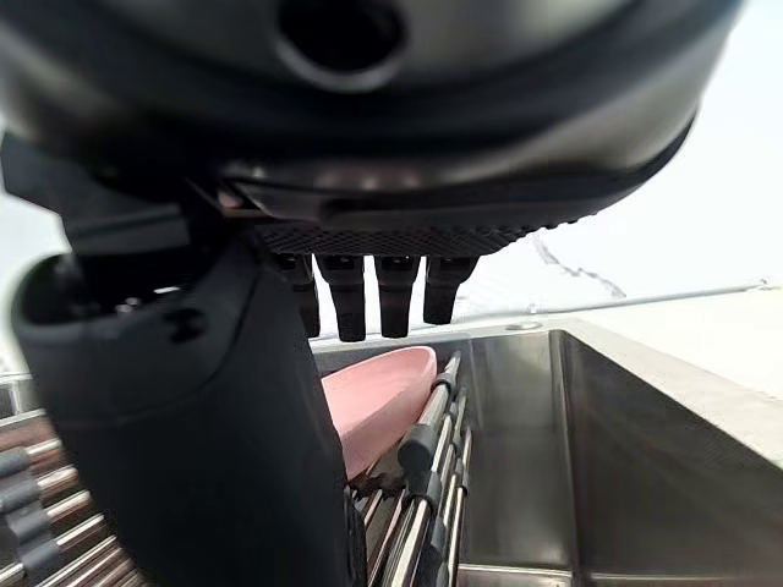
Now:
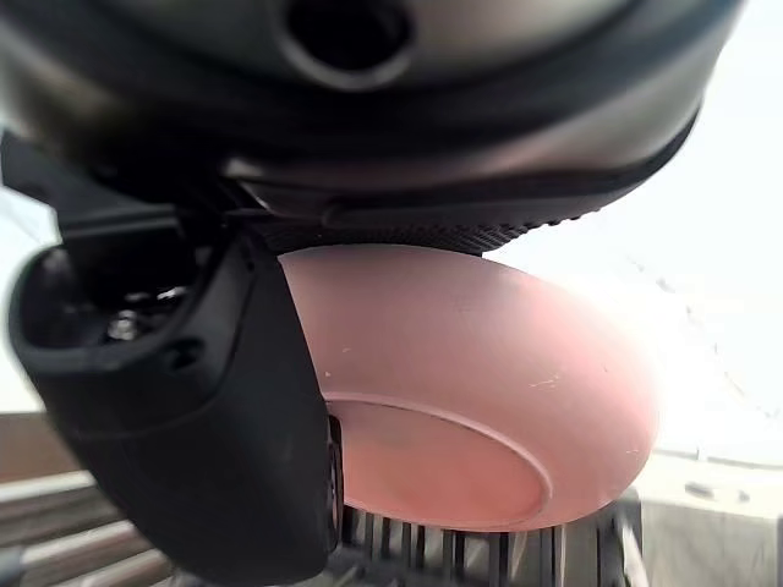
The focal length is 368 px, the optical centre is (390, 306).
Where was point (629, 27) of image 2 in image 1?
on the gripper
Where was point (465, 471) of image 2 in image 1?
hidden
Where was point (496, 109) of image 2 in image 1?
on the gripper
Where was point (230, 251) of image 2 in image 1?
on the gripper
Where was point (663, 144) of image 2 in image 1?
on the gripper
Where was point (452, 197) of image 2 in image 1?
on the gripper
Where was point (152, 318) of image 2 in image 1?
on the gripper
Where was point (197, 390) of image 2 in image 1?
on the gripper
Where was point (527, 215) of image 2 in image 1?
on the gripper
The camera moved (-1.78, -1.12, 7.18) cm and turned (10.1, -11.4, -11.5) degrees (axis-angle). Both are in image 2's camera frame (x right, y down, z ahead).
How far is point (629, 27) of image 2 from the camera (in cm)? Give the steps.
Match in image 1: it moves with the camera, so can't triangulate
Depth by eye ≈ 4.0 cm
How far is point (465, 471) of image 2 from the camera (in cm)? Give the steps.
Match in image 1: hidden, so can't triangulate
Depth by eye ≈ 14.4 cm
